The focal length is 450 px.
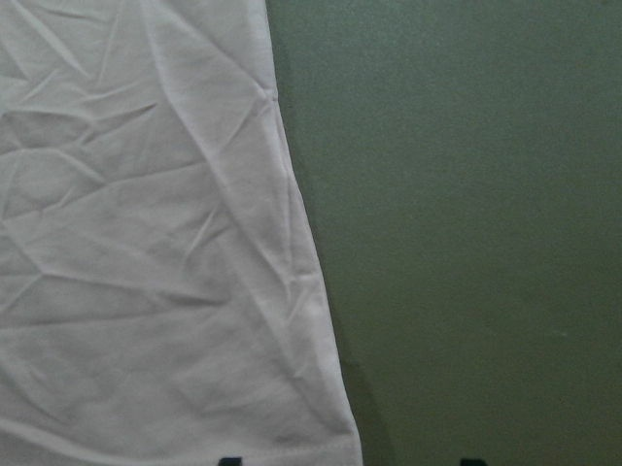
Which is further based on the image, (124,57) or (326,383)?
(124,57)

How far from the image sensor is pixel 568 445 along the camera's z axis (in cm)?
15.2

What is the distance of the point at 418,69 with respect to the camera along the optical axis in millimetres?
173

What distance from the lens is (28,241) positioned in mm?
171

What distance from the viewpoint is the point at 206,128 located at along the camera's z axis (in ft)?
0.57

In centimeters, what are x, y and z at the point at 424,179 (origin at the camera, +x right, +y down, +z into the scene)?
(4.2, -2.0, 16.7)

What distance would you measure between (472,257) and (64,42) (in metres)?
0.18

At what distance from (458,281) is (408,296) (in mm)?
19

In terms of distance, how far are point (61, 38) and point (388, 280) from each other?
162 millimetres

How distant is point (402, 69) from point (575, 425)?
0.14 m

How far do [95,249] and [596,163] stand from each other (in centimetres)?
18.9

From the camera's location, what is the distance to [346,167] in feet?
0.56

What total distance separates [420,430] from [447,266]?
0.06m

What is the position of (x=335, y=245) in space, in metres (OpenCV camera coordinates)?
(0.009, 0.005, 0.165)

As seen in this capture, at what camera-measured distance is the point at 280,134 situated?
0.565ft

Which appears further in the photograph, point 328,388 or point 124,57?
point 124,57

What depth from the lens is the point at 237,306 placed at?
0.16 meters

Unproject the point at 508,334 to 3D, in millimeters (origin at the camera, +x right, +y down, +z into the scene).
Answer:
(69, 36, 158)

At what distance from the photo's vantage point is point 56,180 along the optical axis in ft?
0.57

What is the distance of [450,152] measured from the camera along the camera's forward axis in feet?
0.55
